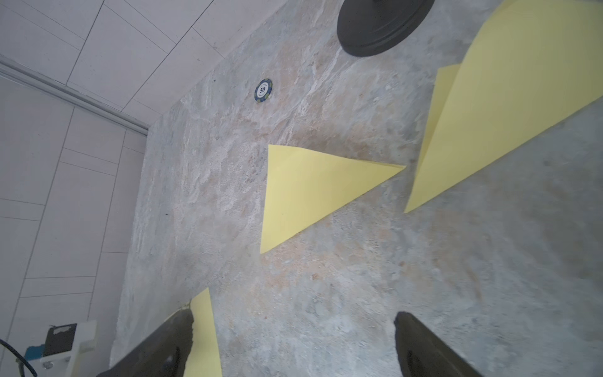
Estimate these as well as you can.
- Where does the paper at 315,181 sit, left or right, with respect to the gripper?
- Right.
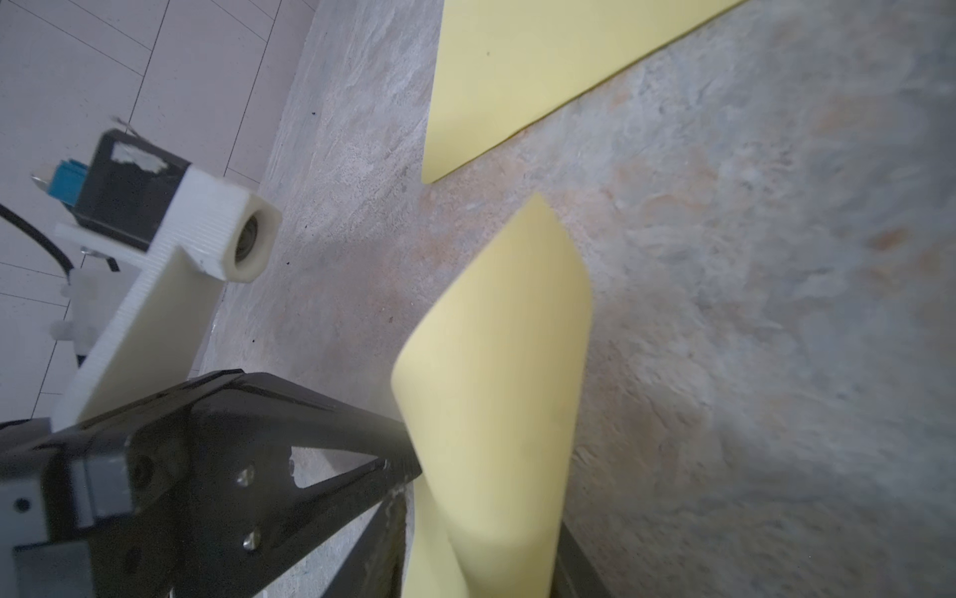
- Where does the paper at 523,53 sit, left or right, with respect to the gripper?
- Right.
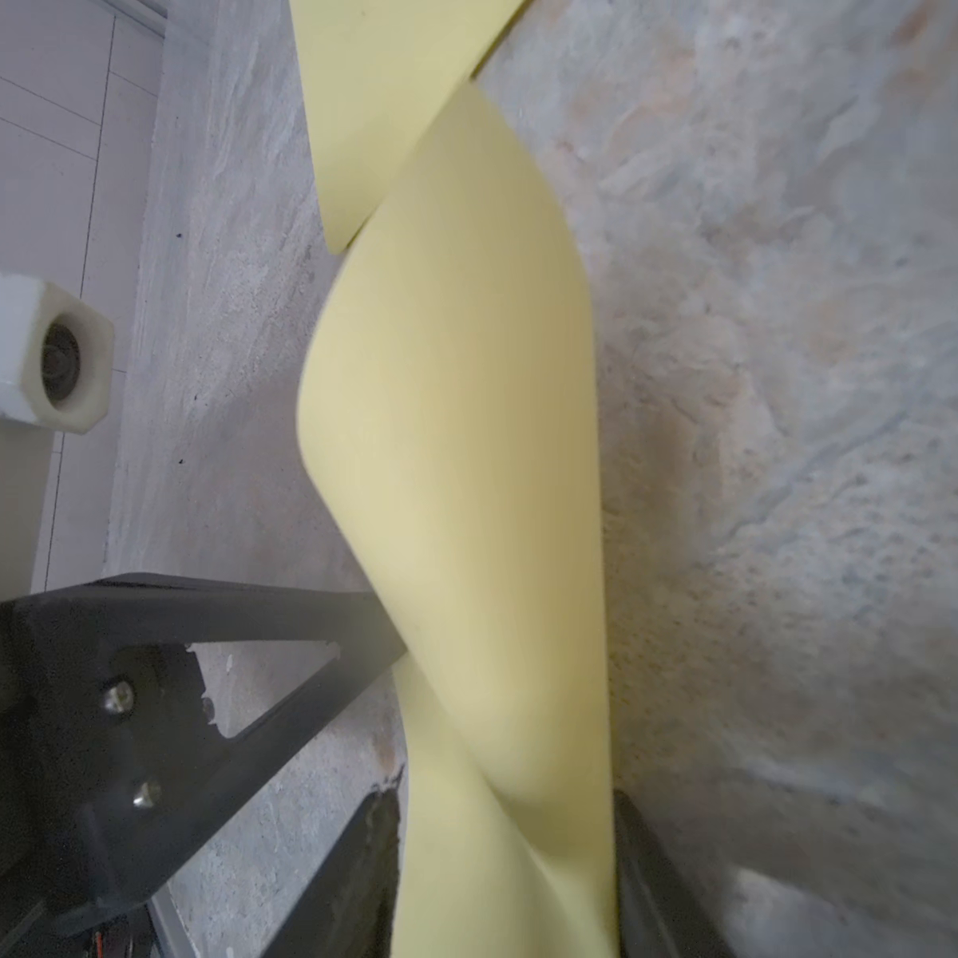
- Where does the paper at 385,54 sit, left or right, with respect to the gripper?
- Left.
